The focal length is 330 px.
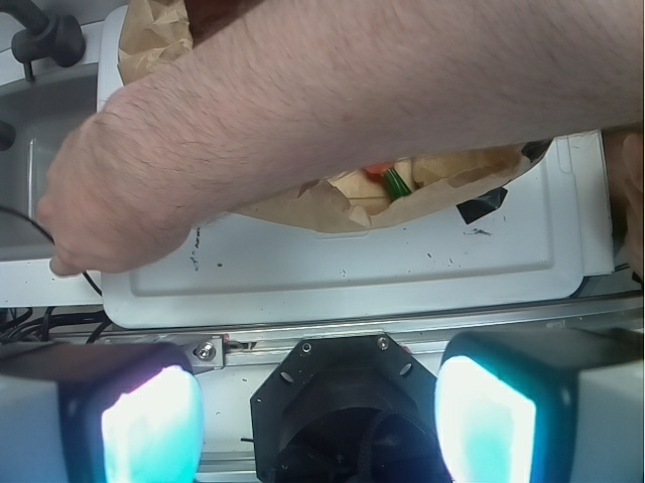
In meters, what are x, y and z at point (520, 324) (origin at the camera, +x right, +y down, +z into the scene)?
(0.183, 0.067, 0.274)

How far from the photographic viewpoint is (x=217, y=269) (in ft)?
0.92

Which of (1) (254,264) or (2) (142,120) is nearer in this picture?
(2) (142,120)

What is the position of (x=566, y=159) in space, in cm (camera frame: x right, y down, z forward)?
(23.4, -7.8, 28.1)

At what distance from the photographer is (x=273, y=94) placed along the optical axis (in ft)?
0.43

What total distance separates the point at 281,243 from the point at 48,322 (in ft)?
0.73

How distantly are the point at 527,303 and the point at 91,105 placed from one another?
428mm

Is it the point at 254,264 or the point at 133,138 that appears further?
the point at 254,264

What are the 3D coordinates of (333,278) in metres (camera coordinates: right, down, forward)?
(0.022, 0.027, 0.278)

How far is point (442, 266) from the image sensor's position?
278mm

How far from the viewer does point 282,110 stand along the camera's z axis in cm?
13.4

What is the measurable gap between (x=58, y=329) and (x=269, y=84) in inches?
11.43

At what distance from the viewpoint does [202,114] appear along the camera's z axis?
140 mm

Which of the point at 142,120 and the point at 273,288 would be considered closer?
the point at 142,120

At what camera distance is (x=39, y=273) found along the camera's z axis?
0.28 metres

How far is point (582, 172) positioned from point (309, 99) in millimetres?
289

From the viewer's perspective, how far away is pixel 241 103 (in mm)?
136

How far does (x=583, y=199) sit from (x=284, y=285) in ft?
0.91

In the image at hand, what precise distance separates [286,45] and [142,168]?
0.08 metres

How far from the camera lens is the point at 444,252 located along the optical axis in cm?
27.9

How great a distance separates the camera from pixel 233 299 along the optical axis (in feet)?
0.91
